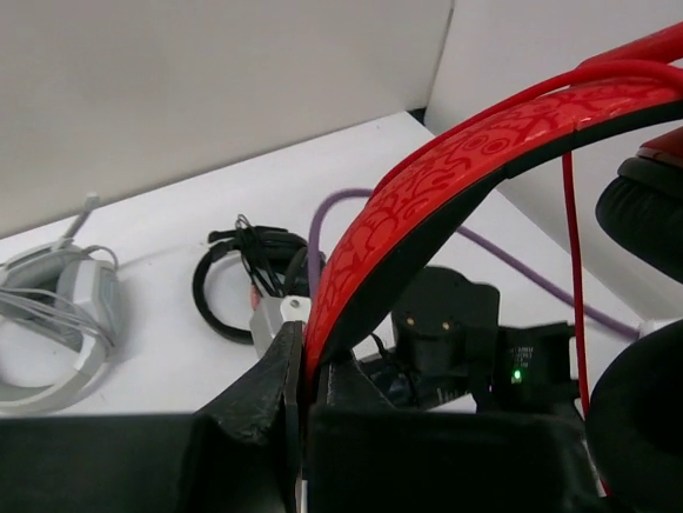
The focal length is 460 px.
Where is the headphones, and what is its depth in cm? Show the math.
Location: (58, 291)
Edge pixels: (6, 263), (93, 378)
Size in pixels = √((93 - 6)² + (378 - 263)²) = 144 px
Actual size ≈ 17.3 cm
Distance = focal length × actual size / size in pixels = 460 × 17.3 / 144 = 55.3 cm
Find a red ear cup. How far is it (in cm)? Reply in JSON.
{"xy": [645, 418], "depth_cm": 15.9}
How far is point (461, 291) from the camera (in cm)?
30.3
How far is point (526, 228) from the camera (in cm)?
80.4
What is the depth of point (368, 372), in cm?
34.7
